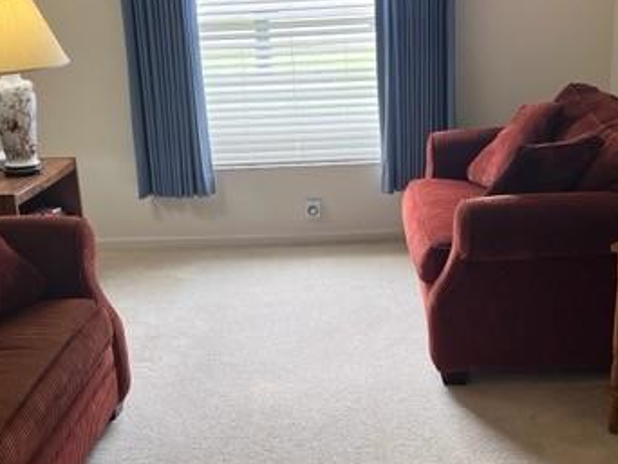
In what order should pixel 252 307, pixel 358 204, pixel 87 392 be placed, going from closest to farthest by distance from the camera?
pixel 87 392
pixel 252 307
pixel 358 204

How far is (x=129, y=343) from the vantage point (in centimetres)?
345

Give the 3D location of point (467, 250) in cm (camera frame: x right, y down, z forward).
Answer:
(51, 6, 276)

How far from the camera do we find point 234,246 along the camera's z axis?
181 inches

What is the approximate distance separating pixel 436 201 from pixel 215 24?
1605 mm

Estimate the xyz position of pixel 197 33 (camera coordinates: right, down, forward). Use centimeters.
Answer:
(-55, -99, 427)

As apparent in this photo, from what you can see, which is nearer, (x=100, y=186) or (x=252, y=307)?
(x=252, y=307)

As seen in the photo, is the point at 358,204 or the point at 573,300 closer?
the point at 573,300

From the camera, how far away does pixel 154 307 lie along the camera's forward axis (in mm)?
3803

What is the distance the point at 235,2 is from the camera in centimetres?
427

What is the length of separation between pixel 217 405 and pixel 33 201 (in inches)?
56.7

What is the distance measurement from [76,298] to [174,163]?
1787 millimetres

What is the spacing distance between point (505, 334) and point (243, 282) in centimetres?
154

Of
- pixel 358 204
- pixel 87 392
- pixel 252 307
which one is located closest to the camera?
pixel 87 392

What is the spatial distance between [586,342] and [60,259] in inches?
69.0

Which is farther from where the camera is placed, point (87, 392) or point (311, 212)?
point (311, 212)

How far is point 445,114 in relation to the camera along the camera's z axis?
425 cm

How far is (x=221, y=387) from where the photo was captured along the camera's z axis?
9.99ft

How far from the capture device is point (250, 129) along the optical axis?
446 centimetres

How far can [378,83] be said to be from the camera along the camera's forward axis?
14.1 feet

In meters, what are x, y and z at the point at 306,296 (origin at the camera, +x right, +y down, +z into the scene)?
(-0.01, 0.29, 3.83)

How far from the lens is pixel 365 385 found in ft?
9.85

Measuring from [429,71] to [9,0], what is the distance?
6.37 ft
